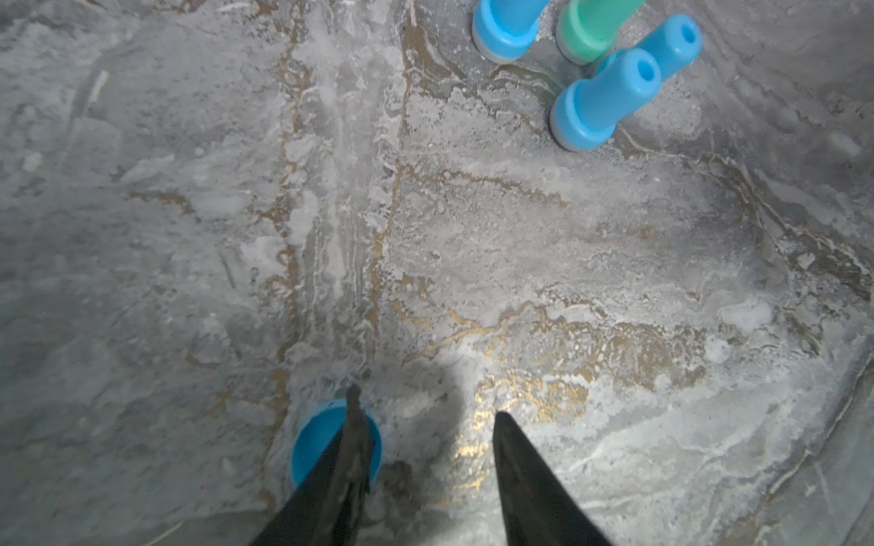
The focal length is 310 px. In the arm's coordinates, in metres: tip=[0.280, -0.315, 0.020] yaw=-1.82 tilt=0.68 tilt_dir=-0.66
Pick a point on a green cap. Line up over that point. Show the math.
Green cap: at (590, 21)
Going straight down, the gripper lands at: (422, 419)
Offset right in the image ≈ 0.066 m
Offset up in the image ≈ 0.143 m
Image right, in the arm's axes = (cos(yaw), sin(yaw)) = (cos(-1.82), sin(-1.82)) = (-0.247, -0.969)
Image up, in the arm's axes = (-sin(yaw), cos(yaw)) = (0.969, -0.247)
Move = offset right × image right + offset up × image up = 0.066 × (-0.247, -0.969) + 0.143 × (0.969, -0.247) = (0.122, -0.099) m
Target = tip + move = (0.280, -0.315) + (0.122, -0.099) = (0.402, -0.414) m
Distance to move = √(0.122² + (-0.099)²) = 0.157 m
Already lined up (within 0.02 m)? 0.157 ≥ 0.02, so no
